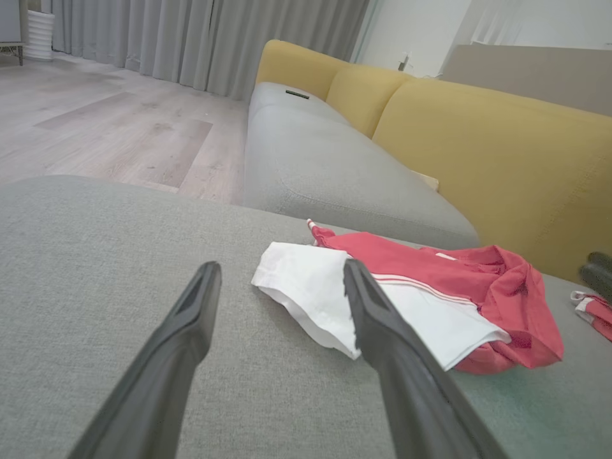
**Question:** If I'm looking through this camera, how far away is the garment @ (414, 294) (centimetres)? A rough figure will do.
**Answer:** 32 cm

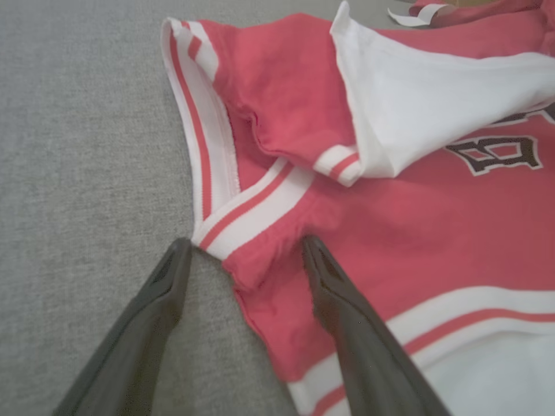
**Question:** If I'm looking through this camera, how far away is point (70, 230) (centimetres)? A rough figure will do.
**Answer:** 9 cm

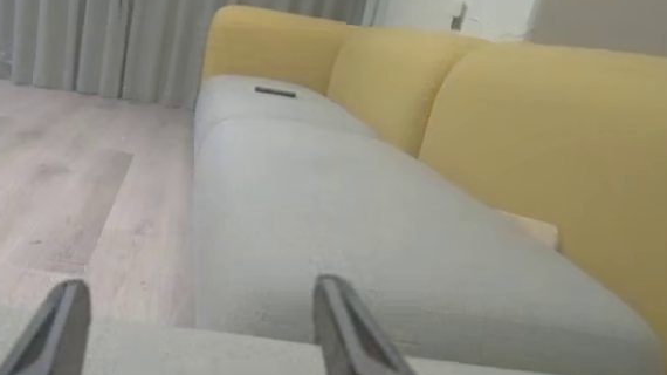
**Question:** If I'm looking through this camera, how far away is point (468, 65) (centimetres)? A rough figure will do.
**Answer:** 165 cm

